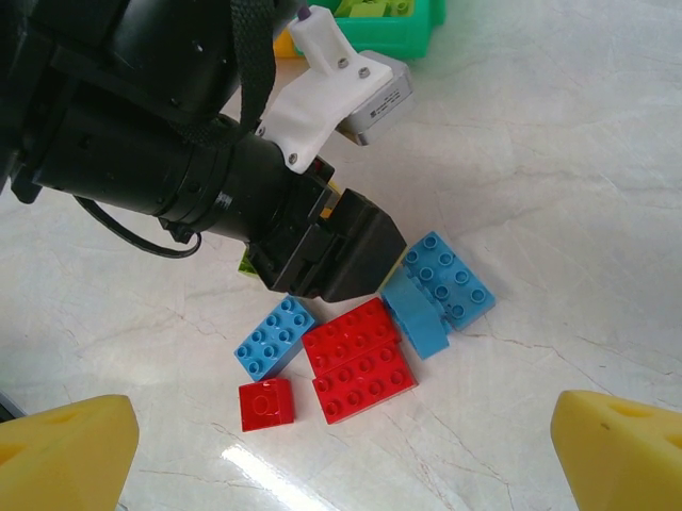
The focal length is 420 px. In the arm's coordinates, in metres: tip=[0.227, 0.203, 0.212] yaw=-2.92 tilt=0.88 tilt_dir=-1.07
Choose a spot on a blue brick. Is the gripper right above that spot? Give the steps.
Blue brick: pixel (271, 346)
Spot straight below the gripper: (441, 417)
Error right in the picture ≈ -0.114 m
Error up in the picture ≈ 0.049 m
Picture right, in the arm's axes = (cos(yaw), sin(yaw)) = (cos(-2.92), sin(-2.92)) = (-0.976, -0.220)
Picture up, in the arm's axes = (-sin(yaw), cos(yaw)) = (0.220, -0.976)
Move = error right * picture right + error up * picture up = -0.114 * (-0.976, -0.220) + 0.049 * (0.220, -0.976) = (0.122, -0.023) m
Goal = tip + move = (0.227, 0.203) + (0.122, -0.023) = (0.349, 0.180) m
Distance to move = sqrt(0.122^2 + (-0.023)^2) = 0.124 m
Lined up (within 0.02 m)? 0.124 >= 0.02, so no
